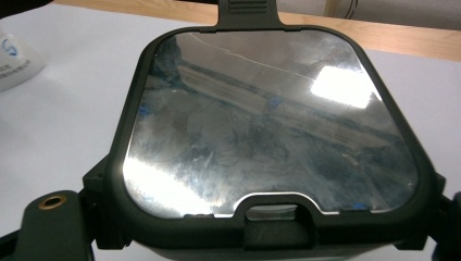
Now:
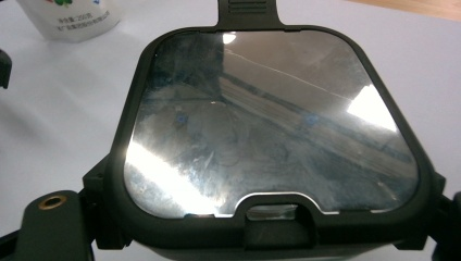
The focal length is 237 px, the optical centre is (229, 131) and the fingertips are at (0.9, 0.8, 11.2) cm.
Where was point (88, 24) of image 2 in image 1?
[8, 74]
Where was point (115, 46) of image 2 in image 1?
[38, 92]
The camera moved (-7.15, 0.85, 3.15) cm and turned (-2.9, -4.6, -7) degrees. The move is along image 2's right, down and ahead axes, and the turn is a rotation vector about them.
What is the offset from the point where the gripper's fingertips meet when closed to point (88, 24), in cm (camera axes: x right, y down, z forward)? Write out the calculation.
Same point in image 1: (8, 74)
Lens distortion: small
With the camera's turn undone = (8, 74) rotated by (2.9, 4.6, 7) degrees = (47, 41)
Disparity in x = 47 - 88 = -41 px
Pixels from centre = 47 - 229 = -182 px
Depth = (focal length · move right - pixels from centre · move ahead) / disparity = (237 · (-7.15) - (-182) · 3.15) / (-41) = (-1694.55 - (-573.3)) / (-41) = -1121.25 / (-41) = 27.3 cm
Right of the camera ≈ -16.4 cm
Down from the camera ≈ -12.5 cm
From the fingertips = (right, down, depth) - fingertips = (-16.4, -12.5, 27.3) - (0.9, 0.8, 11.2) = (-17.3, -13.3, 16.1) cm
Between the fingers? no
